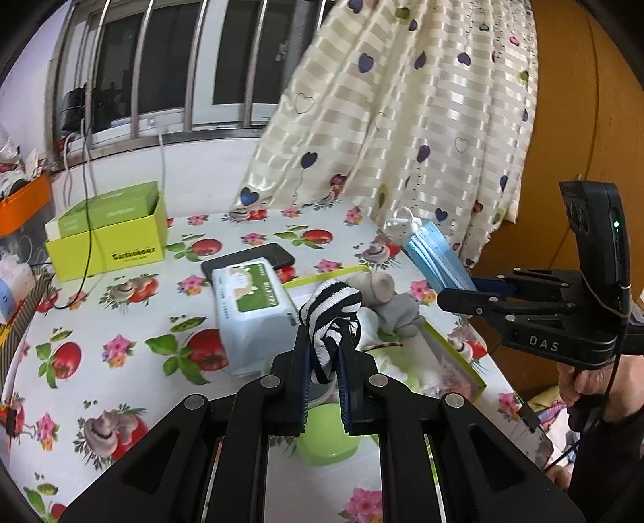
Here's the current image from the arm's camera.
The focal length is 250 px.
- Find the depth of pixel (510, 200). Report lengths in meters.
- Its depth is about 0.722 m.
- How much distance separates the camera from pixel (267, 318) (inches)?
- The camera is 10.3 in from pixel (267, 318).
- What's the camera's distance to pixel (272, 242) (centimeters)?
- Somewhere near 51.3 cm.
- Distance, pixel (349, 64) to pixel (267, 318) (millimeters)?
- Looks like 516 mm.
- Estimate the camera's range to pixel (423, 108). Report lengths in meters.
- Pixel (423, 108) sits about 0.489 m away.
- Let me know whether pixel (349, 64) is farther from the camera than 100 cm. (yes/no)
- no
